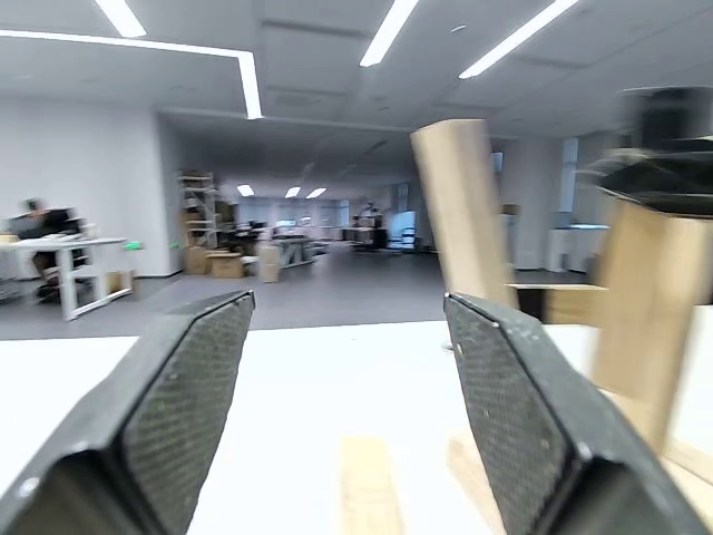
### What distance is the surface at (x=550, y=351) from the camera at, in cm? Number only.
6.3

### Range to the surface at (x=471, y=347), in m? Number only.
0.079

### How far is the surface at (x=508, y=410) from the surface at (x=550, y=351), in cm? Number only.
1.4

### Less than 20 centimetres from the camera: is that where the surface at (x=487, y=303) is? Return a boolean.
true

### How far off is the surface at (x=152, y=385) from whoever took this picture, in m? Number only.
0.065

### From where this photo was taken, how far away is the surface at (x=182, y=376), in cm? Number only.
6.9

